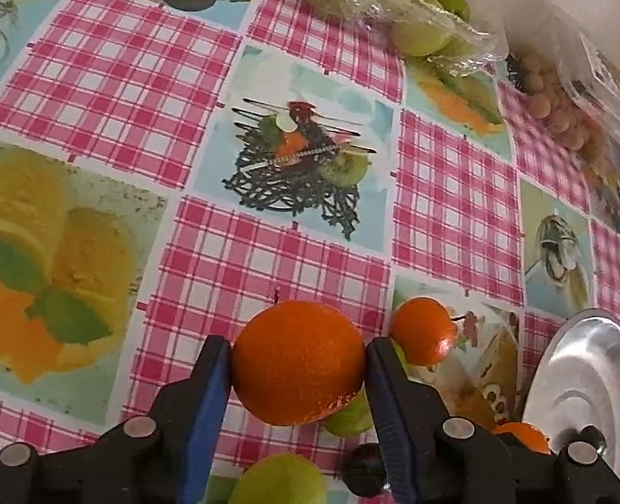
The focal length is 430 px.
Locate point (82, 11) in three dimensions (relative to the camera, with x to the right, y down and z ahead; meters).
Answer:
(-0.144, -0.152, 0.211)

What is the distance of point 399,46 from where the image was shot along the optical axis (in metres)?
0.313

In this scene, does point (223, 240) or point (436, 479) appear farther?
point (223, 240)

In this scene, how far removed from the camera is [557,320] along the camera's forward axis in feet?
0.977

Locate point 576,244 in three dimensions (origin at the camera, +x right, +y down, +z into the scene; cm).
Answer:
(24.9, -0.5, 34.2)

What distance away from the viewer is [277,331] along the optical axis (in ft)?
0.375

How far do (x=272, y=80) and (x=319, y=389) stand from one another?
0.204 metres

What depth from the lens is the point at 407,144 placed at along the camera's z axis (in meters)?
0.283

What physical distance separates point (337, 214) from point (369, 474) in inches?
5.50

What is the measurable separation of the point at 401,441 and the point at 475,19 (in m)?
0.380

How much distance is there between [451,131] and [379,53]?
0.272 feet

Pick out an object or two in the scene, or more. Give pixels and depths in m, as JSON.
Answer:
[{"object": "checked tablecloth", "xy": [120, 79], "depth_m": 0.210}]

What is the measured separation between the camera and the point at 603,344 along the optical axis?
0.293 m

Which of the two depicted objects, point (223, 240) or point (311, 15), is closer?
point (223, 240)

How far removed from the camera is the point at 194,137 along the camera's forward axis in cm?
21.8

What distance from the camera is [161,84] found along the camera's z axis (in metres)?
0.220

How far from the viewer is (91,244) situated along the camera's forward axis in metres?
0.179

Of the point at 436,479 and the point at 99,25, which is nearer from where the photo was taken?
the point at 436,479
